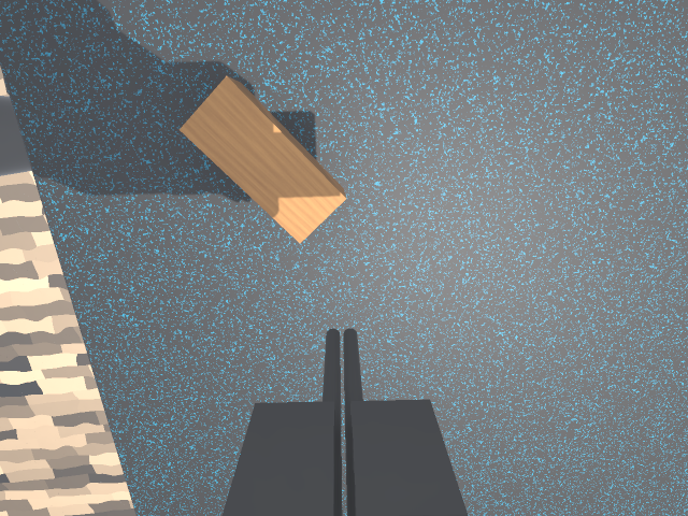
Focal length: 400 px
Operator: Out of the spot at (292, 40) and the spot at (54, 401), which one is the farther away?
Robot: spot at (54, 401)
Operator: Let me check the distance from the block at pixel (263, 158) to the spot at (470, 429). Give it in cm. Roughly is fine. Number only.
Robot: 21
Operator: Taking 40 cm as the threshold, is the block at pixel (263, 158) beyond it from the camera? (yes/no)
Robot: no
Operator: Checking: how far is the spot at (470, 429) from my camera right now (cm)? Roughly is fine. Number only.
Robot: 26
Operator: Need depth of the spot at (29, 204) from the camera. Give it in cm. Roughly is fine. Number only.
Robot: 84
